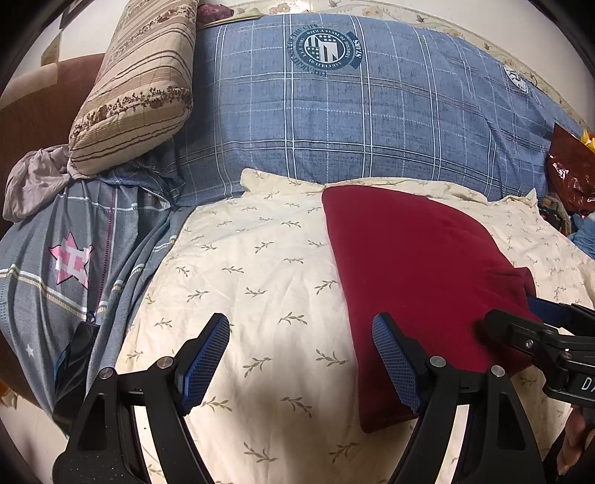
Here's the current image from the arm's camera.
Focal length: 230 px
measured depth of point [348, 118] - 38.9 centimeters
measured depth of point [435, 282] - 16.3 centimeters
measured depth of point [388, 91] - 35.8 centimeters
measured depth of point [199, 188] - 45.7 centimeters
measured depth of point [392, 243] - 19.7 centimeters
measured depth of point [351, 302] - 16.7 centimeters
